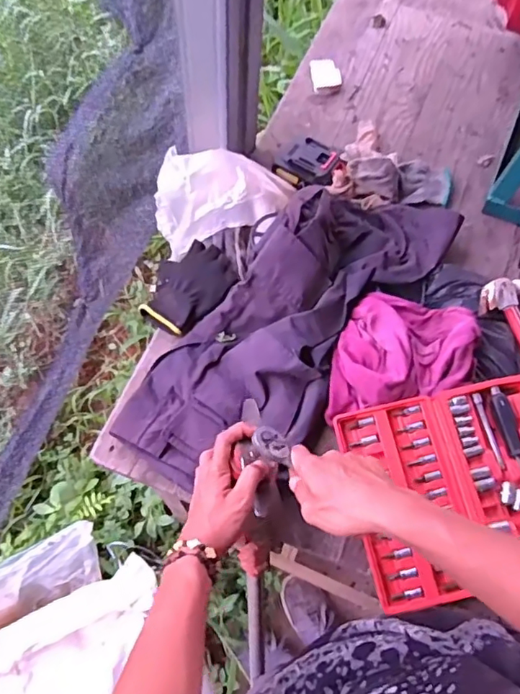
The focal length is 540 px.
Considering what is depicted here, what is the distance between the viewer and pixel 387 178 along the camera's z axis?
0.845m

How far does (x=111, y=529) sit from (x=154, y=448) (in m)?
0.627

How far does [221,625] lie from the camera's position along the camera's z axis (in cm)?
117.5

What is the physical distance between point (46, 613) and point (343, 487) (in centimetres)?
92.4

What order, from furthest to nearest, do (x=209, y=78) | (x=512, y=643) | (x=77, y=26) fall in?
(x=77, y=26) → (x=209, y=78) → (x=512, y=643)

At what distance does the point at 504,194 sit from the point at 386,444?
17.59 inches

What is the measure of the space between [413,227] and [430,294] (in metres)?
0.111

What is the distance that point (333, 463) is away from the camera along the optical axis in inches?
20.01

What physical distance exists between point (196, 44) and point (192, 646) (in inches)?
26.90

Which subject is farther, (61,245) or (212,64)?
(61,245)

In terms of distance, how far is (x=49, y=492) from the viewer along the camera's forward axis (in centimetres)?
128.7

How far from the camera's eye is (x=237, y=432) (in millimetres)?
587

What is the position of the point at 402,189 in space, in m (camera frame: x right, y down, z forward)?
(0.227, -0.246, 0.877)

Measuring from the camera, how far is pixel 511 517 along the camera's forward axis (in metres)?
0.636

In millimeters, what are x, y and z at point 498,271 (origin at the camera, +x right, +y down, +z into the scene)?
(360, -112, 827)

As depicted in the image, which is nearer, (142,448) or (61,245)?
(142,448)

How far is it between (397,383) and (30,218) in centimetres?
128.3

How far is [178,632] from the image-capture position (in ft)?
1.351

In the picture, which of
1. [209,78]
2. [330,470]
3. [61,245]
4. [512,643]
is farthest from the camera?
[61,245]

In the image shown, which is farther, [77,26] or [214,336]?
[77,26]

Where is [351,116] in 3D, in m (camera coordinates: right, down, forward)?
(0.159, -0.395, 0.970)

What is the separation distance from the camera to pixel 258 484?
545mm

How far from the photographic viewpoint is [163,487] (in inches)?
27.09
